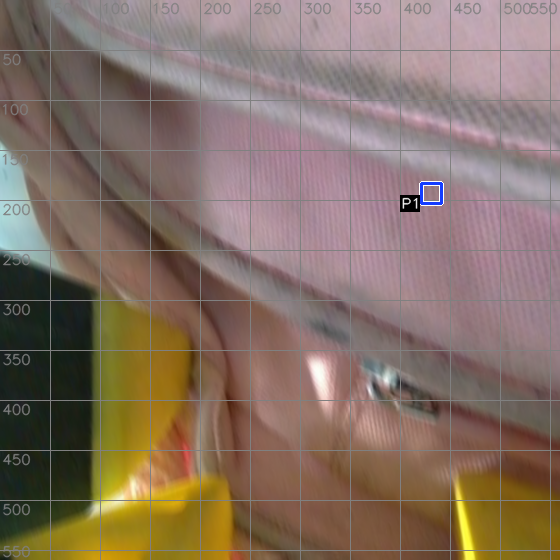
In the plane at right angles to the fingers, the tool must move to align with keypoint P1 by 0.012 m right and 0.056 m up.
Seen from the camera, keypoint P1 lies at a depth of 0.069 m.
